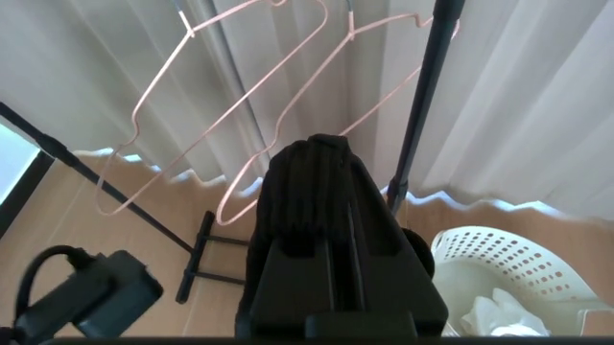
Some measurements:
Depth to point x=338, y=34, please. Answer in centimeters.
Looks like 75.4 cm.
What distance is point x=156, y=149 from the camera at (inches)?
54.9 in.
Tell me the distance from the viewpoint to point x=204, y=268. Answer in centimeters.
135.2 cm or so.
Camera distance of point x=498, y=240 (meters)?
The camera is 1.015 m from point x=498, y=240.
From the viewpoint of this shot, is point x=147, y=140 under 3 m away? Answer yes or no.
yes
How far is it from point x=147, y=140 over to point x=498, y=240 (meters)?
My estimate is 1.395 m.
